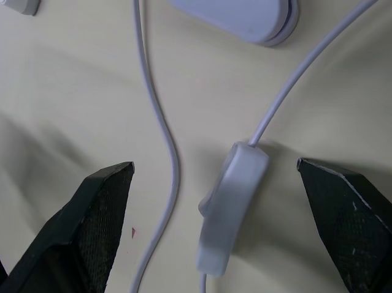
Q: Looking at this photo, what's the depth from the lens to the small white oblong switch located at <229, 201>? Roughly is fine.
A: Approximately 101 mm
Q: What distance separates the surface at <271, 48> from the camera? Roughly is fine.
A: Approximately 109 mm
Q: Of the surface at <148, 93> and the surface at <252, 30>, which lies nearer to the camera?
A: The surface at <252, 30>
